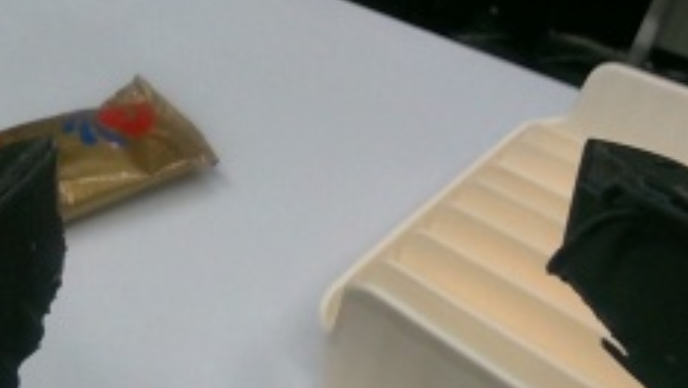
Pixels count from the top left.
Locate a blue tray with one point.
This image doesn't seem to have a blue tray in it.
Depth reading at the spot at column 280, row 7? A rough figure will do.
23 in
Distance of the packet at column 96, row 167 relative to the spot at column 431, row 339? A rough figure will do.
8 in
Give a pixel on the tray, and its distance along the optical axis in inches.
column 538, row 324, 10 in
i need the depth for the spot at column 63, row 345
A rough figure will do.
11 in
